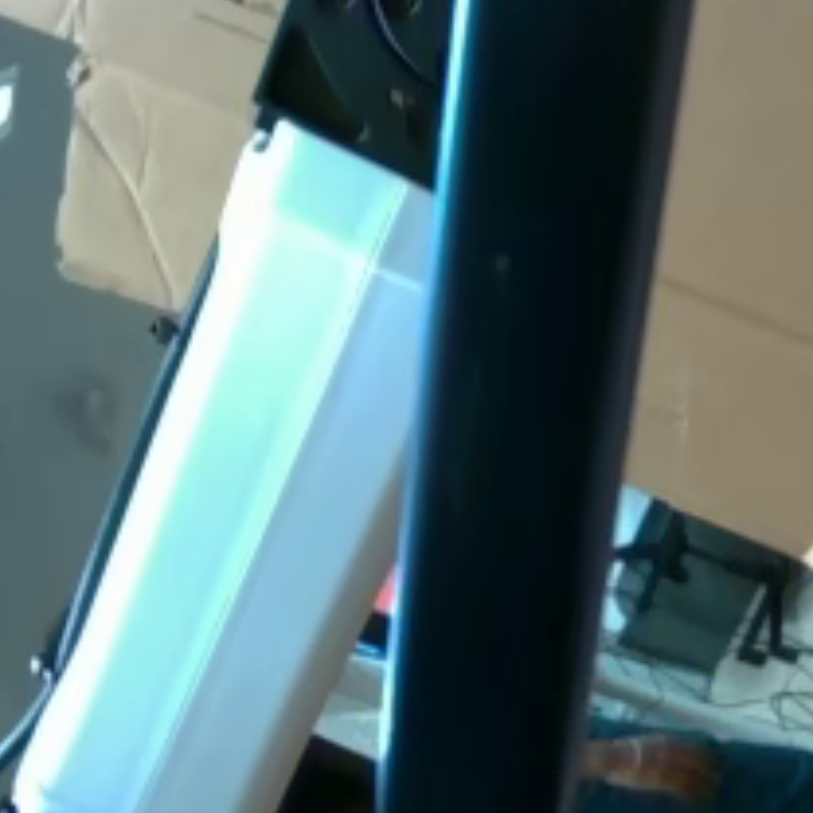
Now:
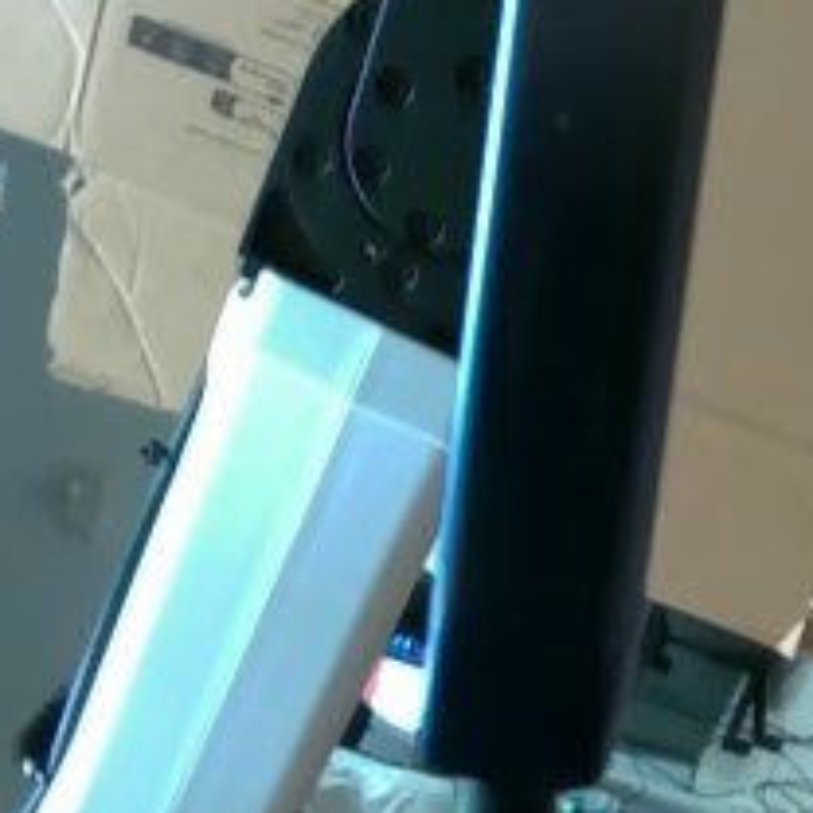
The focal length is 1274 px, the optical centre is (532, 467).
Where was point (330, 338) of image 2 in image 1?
[352, 194]
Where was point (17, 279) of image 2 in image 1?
[28, 183]
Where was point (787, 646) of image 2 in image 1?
[812, 556]
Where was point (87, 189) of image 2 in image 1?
[94, 80]
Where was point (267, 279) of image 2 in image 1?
[284, 130]
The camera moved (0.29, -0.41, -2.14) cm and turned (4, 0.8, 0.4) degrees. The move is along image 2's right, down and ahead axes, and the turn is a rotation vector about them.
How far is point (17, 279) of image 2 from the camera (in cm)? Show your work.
Match in image 1: (28, 183)
Lens distortion: small
Corrected for the turn = (28, 183) rotated by (-4, -0.8, -0.4) degrees = (12, 277)
Parallax in x = 12 - 17 = -5 px, too small to triangulate
Depth: about 441.9 cm
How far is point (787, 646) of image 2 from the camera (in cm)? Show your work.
Match in image 1: (812, 556)
Lens distortion: small
Corrected for the turn = (812, 556) rotated by (-4, -0.8, -0.4) degrees = (796, 644)
Parallax in x = 796 - 787 = 9 px, too small to triangulate
Depth: about 92.1 cm
